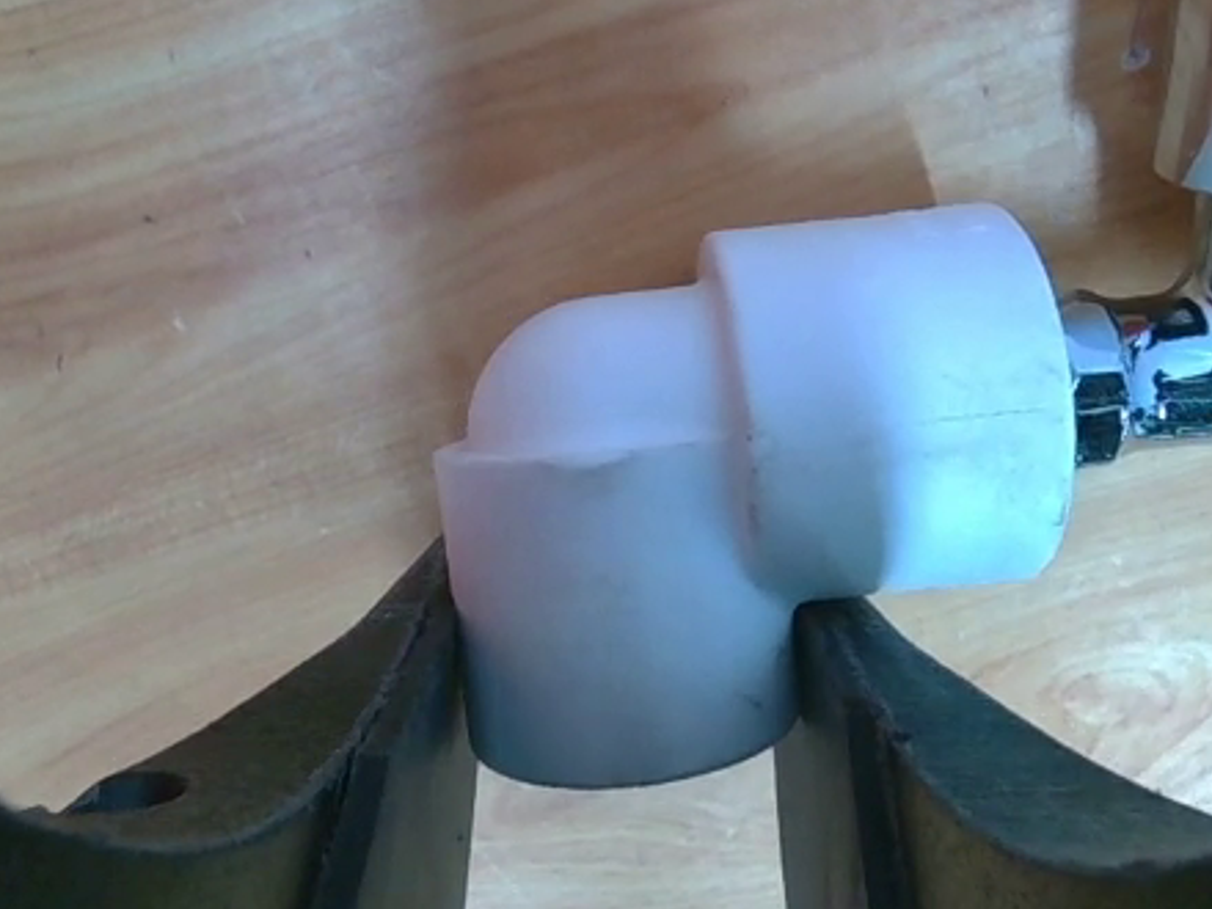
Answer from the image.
What's the grasp width for the white fitting?
a. 2.0 centimetres
b. 3.4 centimetres
c. 5.7 centimetres
c
How far away does the white fitting sit from the point where this was shot?
a. 10.1 centimetres
b. 6.5 centimetres
a
